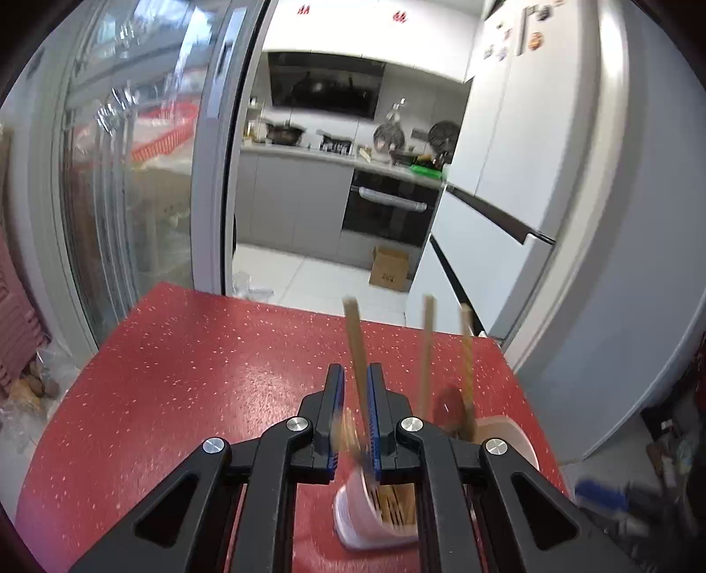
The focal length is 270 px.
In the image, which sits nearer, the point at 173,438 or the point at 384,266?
the point at 173,438

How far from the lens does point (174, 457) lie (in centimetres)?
21.9

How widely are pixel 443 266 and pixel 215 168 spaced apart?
3.070ft

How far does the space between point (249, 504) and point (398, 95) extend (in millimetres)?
2439

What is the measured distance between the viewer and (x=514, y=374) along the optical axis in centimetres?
48.7

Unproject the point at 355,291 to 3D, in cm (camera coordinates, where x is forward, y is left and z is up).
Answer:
(178.8, 0.3, 6.1)

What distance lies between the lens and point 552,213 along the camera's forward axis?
1.471 feet

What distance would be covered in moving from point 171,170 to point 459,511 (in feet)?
2.247

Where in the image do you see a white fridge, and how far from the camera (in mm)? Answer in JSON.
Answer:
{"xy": [521, 176], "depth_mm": 553}

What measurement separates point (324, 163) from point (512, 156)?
53.68 inches

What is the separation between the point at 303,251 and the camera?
2016 millimetres

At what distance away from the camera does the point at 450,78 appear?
1.378m

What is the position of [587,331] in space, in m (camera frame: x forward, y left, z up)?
(0.416, -0.485, -0.065)

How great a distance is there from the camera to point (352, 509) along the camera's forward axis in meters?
0.172

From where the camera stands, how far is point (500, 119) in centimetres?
67.0

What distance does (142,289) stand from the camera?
583 millimetres

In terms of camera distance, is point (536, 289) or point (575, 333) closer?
point (575, 333)

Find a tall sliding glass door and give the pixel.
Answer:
(132, 197)
